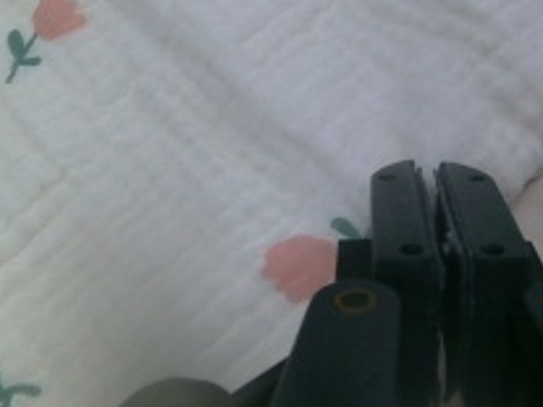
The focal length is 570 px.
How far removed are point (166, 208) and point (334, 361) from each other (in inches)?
2.97

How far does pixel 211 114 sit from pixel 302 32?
3.0 centimetres

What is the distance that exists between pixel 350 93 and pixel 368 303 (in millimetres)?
68

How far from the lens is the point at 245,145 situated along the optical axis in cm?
12.9

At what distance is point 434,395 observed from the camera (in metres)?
0.08

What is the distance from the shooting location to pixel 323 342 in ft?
0.21

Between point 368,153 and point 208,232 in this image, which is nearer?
point 368,153

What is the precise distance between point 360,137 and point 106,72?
0.237ft

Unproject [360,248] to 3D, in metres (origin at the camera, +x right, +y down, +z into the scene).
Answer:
(0.013, 0.007, 0.083)

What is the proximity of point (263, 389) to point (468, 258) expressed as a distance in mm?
30

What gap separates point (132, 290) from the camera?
4.83 inches

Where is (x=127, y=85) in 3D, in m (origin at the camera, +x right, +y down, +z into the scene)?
(-0.034, -0.028, 0.144)

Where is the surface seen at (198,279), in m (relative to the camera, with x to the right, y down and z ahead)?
(-0.014, 0.015, 0.120)

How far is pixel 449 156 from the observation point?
9.8 cm

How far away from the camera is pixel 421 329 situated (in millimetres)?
75

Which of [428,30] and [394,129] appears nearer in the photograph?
[394,129]

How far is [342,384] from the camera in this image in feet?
0.18

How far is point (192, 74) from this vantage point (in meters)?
0.14

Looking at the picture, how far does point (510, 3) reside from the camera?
12.7cm

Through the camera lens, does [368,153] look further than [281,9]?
No

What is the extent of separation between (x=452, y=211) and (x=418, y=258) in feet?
0.04
